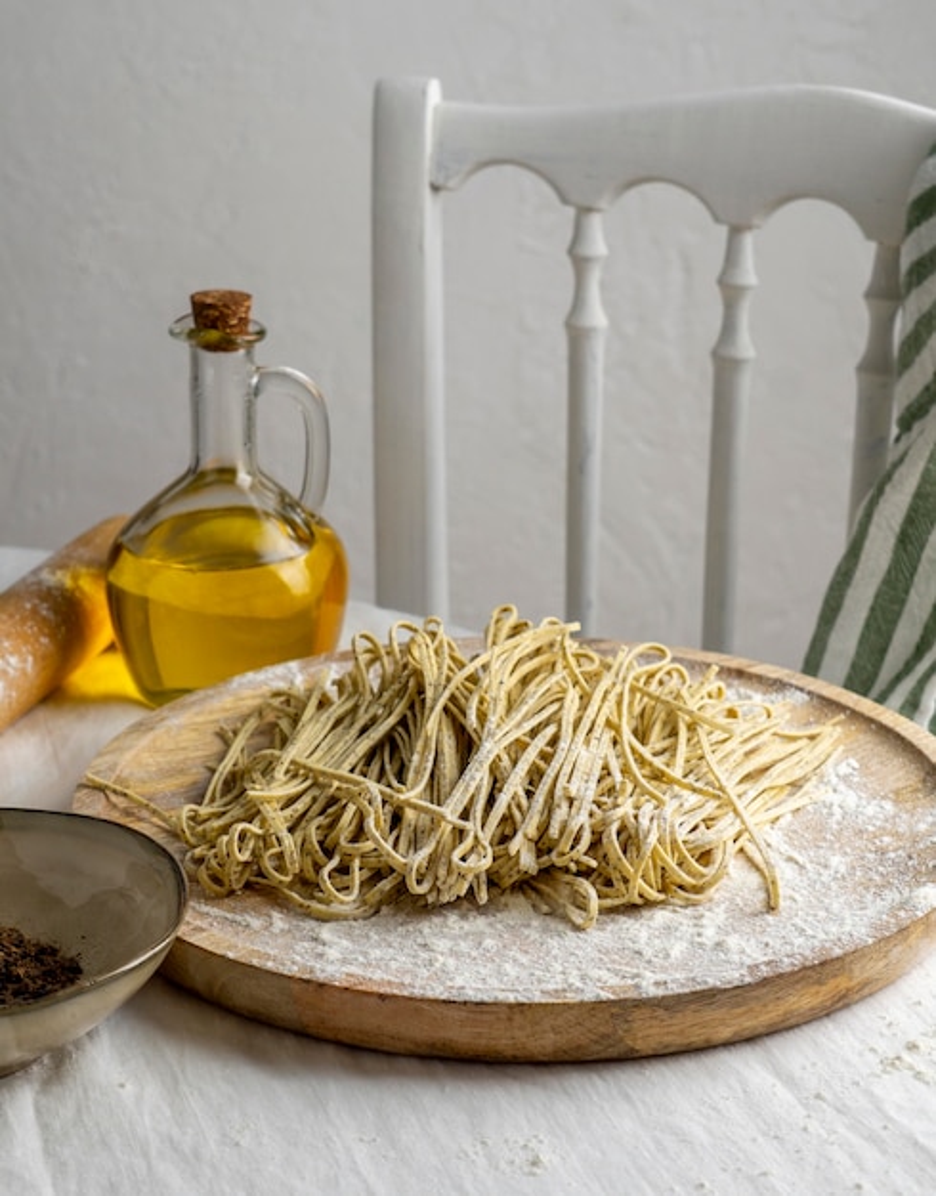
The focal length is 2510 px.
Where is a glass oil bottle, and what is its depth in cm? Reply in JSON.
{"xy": [230, 528], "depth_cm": 108.6}
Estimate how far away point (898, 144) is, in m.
1.179
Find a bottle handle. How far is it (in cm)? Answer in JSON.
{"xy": [312, 423], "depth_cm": 114.0}
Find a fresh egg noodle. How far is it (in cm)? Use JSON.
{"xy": [497, 780], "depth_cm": 93.6}
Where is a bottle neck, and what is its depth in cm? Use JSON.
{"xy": [222, 411], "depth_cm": 108.6}
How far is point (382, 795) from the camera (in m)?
0.925
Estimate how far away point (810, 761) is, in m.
0.984
